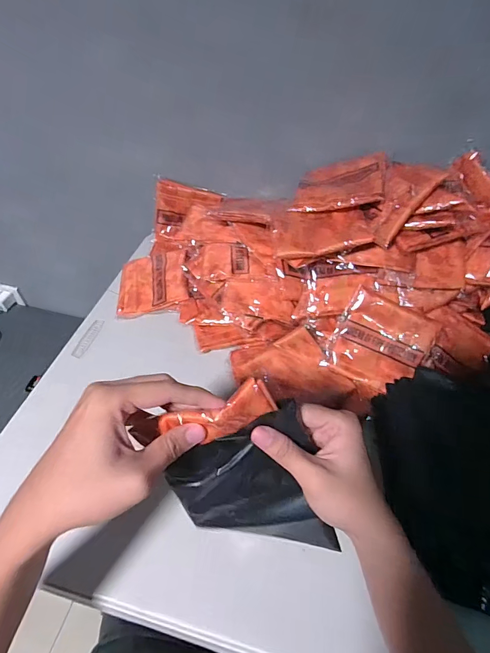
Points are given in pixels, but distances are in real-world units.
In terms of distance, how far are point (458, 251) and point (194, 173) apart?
0.882 m

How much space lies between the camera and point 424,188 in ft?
1.593

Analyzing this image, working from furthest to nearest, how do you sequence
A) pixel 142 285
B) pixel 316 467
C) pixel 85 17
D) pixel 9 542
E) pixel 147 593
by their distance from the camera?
pixel 85 17, pixel 142 285, pixel 147 593, pixel 316 467, pixel 9 542

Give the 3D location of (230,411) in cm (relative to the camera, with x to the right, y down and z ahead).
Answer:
(-1.1, 6.3, 27.5)

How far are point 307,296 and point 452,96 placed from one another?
522mm

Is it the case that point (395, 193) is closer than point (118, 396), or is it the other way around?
point (118, 396)

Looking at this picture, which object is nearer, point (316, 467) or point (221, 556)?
point (316, 467)

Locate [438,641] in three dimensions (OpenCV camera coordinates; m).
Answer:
(0.149, 0.243, 0.284)

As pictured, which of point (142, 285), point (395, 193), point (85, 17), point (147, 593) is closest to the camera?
point (147, 593)

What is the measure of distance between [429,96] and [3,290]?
46.60 inches

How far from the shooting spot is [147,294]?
0.622m

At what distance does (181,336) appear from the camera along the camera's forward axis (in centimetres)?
57.5

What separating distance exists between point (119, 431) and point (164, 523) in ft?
0.690

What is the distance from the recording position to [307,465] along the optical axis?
290 mm

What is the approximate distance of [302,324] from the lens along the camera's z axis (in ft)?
1.809

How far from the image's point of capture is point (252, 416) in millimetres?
288

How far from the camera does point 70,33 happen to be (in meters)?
0.895

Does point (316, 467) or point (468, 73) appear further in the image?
point (468, 73)

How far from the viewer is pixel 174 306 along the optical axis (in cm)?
60.1

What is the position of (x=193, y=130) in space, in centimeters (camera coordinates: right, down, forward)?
(-15.5, -58.9, 110.5)

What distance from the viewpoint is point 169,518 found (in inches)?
15.97

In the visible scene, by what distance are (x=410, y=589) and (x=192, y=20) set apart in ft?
3.973

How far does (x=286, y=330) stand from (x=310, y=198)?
19.2cm
